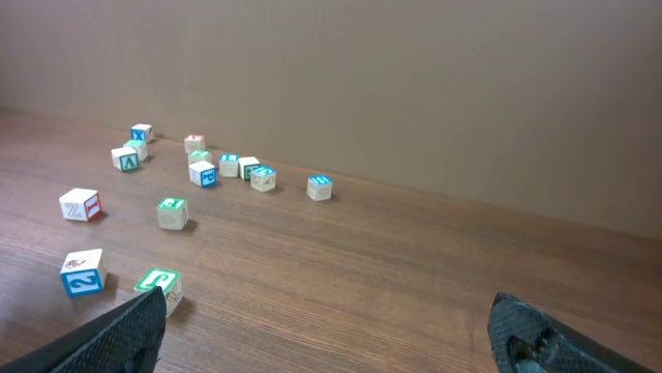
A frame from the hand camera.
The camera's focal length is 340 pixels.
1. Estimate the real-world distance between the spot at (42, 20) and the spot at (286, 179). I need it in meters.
The distance of the spot at (42, 20) from the spot at (286, 179) is about 0.615 m.
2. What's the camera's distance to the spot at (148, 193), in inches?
The spot at (148, 193) has a depth from the camera of 20.1 in.
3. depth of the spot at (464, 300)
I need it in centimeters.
The spot at (464, 300) lies at roughly 37.4 cm from the camera.
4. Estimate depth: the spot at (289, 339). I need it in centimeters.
The distance from the camera to the spot at (289, 339) is 30.4 cm.
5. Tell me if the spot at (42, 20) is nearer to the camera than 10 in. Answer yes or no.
no
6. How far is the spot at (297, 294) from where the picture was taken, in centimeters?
The estimated depth of the spot at (297, 294) from the camera is 35.6 cm.
